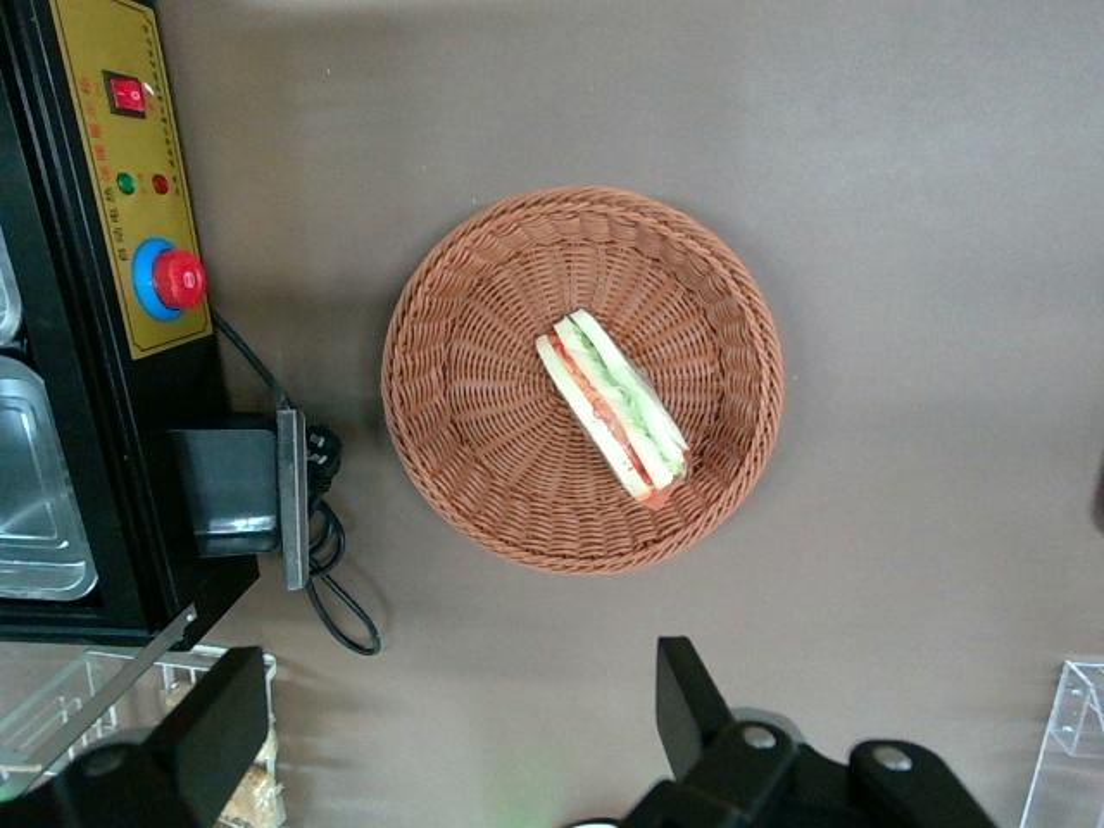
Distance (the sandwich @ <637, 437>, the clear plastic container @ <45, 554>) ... 444 mm
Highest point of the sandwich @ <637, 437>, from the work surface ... 127 mm
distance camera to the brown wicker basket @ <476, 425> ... 547 mm
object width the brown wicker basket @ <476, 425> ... 288 mm
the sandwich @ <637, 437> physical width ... 53 mm
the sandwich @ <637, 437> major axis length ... 147 mm
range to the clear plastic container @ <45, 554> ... 493 mm
